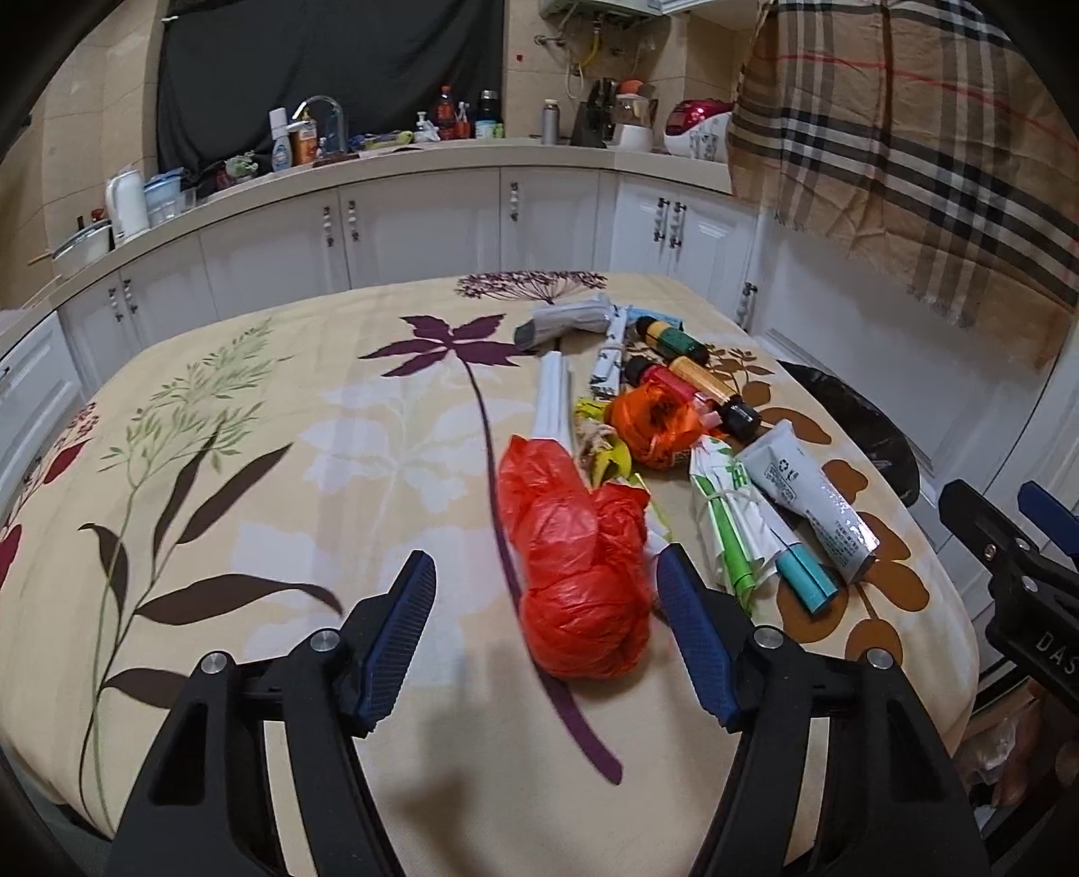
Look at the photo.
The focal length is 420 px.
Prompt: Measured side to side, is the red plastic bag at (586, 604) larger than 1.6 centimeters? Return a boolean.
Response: true

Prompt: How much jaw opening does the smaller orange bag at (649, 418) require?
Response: about 4.1 centimeters

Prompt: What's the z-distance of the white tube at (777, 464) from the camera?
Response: about 18.9 centimeters

